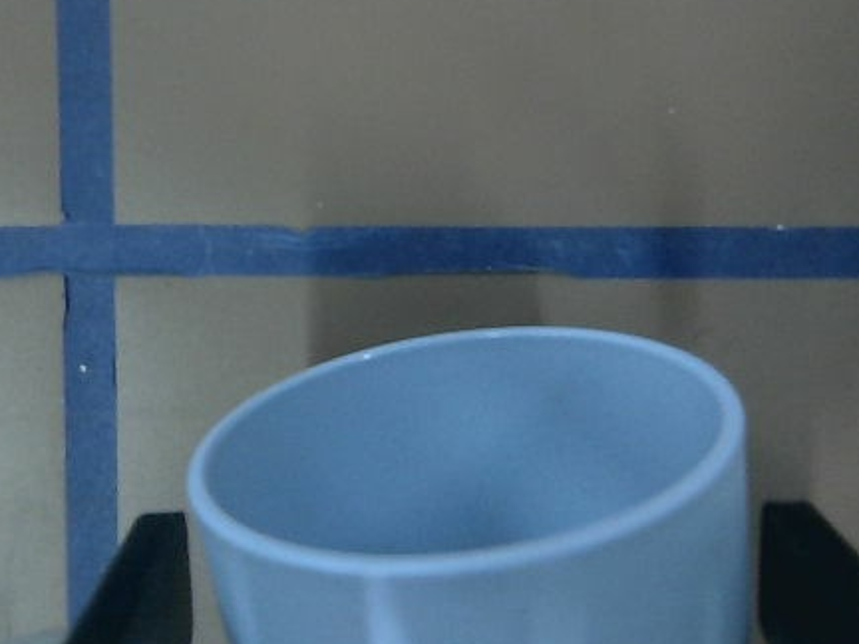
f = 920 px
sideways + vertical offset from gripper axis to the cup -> Move 0.001 m right and 0.002 m up to align with the cup.
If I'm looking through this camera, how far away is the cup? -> The depth is 0.167 m.
